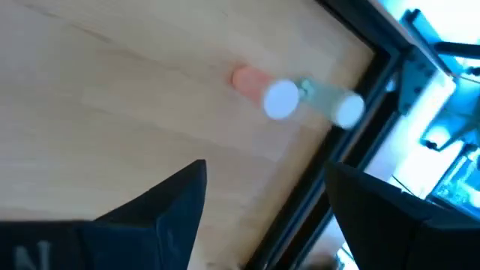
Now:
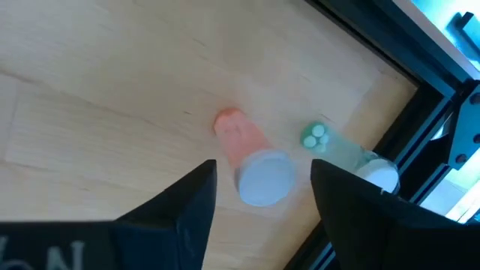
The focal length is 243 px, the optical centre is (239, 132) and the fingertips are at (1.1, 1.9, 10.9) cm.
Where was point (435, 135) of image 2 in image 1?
[388, 88]
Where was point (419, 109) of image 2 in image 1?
[376, 68]
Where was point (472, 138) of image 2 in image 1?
[413, 89]
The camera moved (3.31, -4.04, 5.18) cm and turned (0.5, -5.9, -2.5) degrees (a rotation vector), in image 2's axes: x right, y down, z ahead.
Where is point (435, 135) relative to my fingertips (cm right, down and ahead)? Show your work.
In image 1: (388, 88)
Lens distortion: small
Without the rotation = (388, 88) rotated by (-0.5, 5.9, 2.5) degrees = (427, 95)
Parallax in y = 95 − 135 = -40 px
Pixels from centre = 95 − 132 = -37 px
Depth = (focal length × move down − pixels from centre × move ahead) ÷ parallax = (243 × (-4.04) − (-37) × 5.18) ÷ (-40) = (-981.72 − (-191.66)) ÷ (-40) = -790.06 ÷ (-40) = 19.8 cm
Right of the camera ≈ 16.2 cm
Down from the camera ≈ 0.2 cm
Offset = (right, down, depth) − fingertips = (16.2, 0.2, 19.8) − (1.1, 1.9, 10.9) = (15.1, -1.7, 8.9) cm
Would closing now pinch that exact spot? no
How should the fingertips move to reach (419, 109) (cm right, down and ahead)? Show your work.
In image 1: (376, 68)
Lens distortion: small
Without the rotation = (376, 68) rotated by (-0.5, 5.9, 2.5) degrees = (414, 73)
Parallax in y = 73 − 109 = -36 px
Pixels from centre = 73 − 132 = -59 px
Depth = (focal length × move down − pixels from centre × move ahead) ÷ parallax = (243 × (-4.04) − (-59) × 5.18) ÷ (-36) = (-981.72 − (-305.62)) ÷ (-36) = -676.1 ÷ (-36) = 18.8 cm
Right of the camera ≈ 14.2 cm
Down from the camera ≈ -1.8 cm
Offset = (right, down, depth) − fingertips = (14.2, -1.8, 18.8) − (1.1, 1.9, 10.9) = (13.1, -3.7, 7.9) cm
Would closing now pinch that exact spot? no
